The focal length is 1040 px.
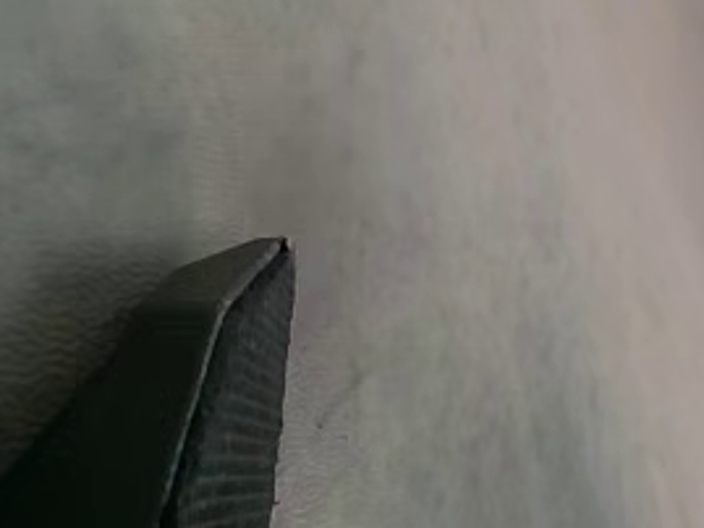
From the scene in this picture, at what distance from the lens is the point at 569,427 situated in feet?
0.730

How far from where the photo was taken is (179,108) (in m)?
0.108

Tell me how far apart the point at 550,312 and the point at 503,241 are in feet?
0.100

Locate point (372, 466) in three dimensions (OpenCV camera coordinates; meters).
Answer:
(0.003, 0.025, 0.133)

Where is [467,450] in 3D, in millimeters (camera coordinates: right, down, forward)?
(18, 29, 165)

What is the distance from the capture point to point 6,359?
0.083 metres

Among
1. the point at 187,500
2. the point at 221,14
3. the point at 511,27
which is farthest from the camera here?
the point at 511,27

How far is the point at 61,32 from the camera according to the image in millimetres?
94

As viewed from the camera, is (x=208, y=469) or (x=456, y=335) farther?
(x=456, y=335)

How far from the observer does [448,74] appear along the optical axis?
0.623 ft

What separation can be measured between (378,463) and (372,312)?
0.066 ft

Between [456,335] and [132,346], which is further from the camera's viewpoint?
[456,335]

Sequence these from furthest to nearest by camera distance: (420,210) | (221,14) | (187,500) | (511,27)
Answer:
(511,27) > (420,210) > (221,14) > (187,500)

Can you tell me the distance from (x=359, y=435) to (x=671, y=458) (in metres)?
0.213

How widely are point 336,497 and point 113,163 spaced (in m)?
0.049

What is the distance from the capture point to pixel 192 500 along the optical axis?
0.232 feet

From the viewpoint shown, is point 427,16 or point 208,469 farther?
point 427,16

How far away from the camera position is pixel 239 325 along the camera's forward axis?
0.291 feet

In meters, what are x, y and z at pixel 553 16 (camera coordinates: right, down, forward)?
(0.056, -0.069, 0.281)

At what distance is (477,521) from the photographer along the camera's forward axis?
0.542 ft

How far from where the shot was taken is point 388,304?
0.147 meters

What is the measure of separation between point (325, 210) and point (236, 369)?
0.165 ft

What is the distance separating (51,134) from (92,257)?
0.011 metres
